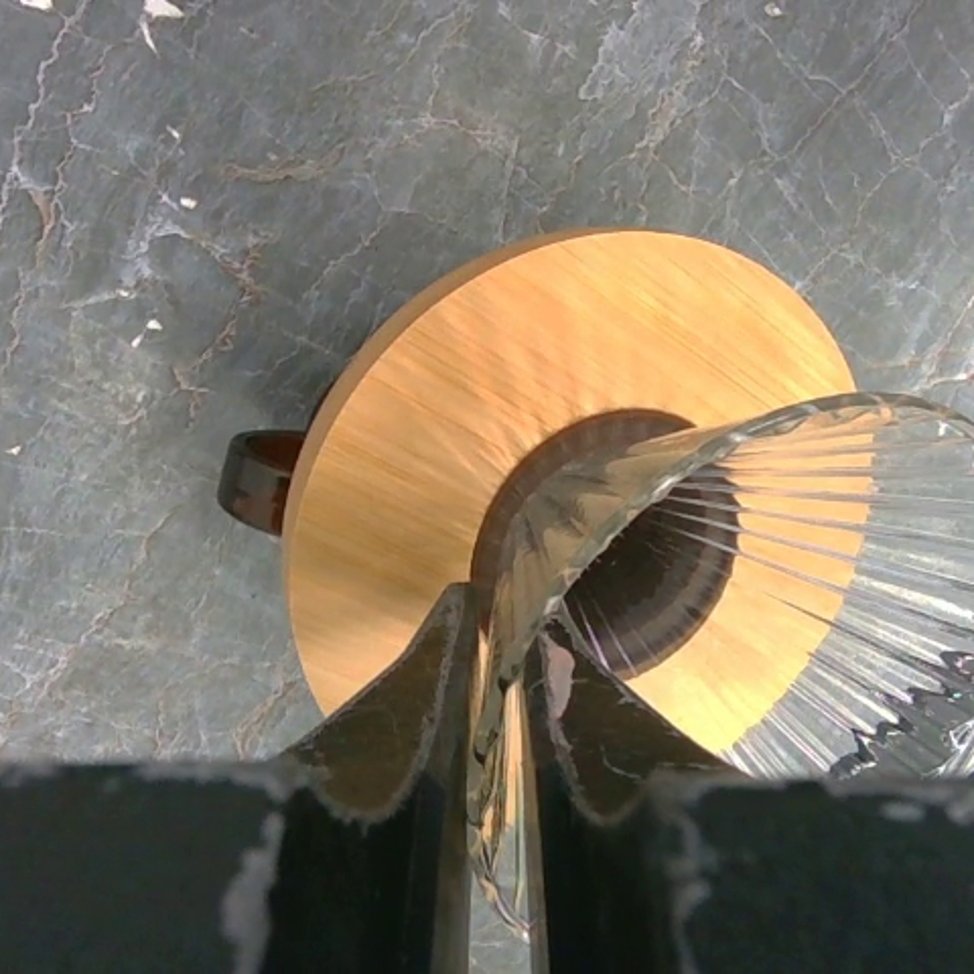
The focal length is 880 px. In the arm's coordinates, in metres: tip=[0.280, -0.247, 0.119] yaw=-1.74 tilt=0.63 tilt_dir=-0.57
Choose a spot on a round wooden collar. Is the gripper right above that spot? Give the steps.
Round wooden collar: at (593, 323)
Going straight down, the gripper lands at: (397, 442)
Error right in the image ~ 0.018 m
Error up in the image ~ 0.045 m
Image right, in the arm's axes = (cos(yaw), sin(yaw)) = (cos(-1.74), sin(-1.74)) = (-0.168, -0.986)
Image up, in the arm's axes = (-sin(yaw), cos(yaw)) = (0.986, -0.168)
Move = error right * image right + error up * image up = 0.018 * (-0.168, -0.986) + 0.045 * (0.986, -0.168) = (0.041, -0.025) m
New position = tip + move = (0.280, -0.247) + (0.041, -0.025) = (0.321, -0.272) m
Distance to move = sqrt(0.041**2 + (-0.025)**2) = 0.048 m
Lined up (within 0.02 m)? 0.048 >= 0.02, so no
